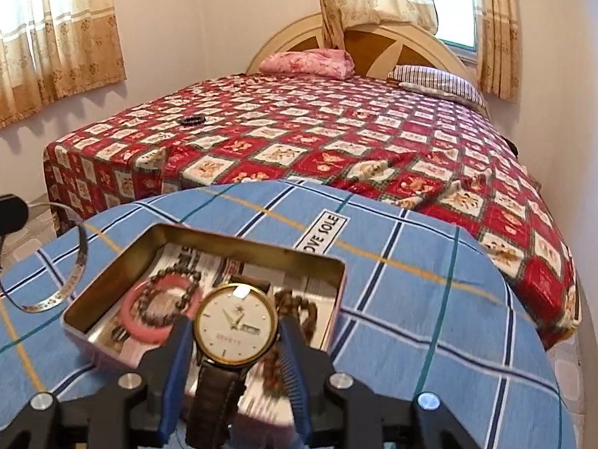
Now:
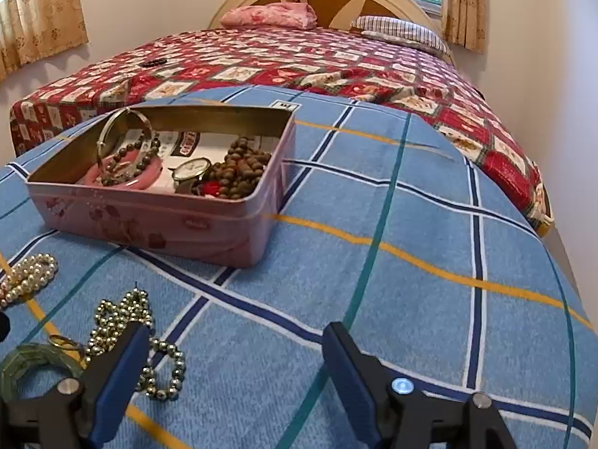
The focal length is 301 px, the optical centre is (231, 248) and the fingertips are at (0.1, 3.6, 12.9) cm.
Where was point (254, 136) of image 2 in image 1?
[301, 275]
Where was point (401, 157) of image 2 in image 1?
[446, 303]
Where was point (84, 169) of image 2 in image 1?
[120, 289]
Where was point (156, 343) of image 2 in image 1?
out of view
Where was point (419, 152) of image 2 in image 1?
[464, 294]
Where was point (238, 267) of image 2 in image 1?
[276, 447]
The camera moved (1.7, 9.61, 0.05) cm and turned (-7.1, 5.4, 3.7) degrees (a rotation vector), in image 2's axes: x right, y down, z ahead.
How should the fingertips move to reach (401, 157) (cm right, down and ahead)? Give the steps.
Match in image 1: (446, 303)
Lens distortion: too large to triangulate
Depth ≈ 24.4 cm
Right of the camera ≈ 16.2 cm
Down from the camera ≈ -8.7 cm
From the fingertips = (right, down, depth) - fingertips = (16.2, -8.7, 24.4) - (0.1, 3.6, 12.9) = (16.1, -12.3, 11.5) cm
Would closing now pinch that exact spot? no
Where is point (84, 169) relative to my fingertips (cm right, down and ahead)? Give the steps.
Match in image 1: (120, 289)
Lens distortion: too large to triangulate
Depth ≈ 27.4 cm
Right of the camera ≈ -15.1 cm
Down from the camera ≈ -8.1 cm
From the fingertips = (right, down, depth) - fingertips = (-15.1, -8.1, 27.4) - (0.1, 3.6, 12.9) = (-15.2, -11.7, 14.5) cm
Would closing now pinch that exact spot? no
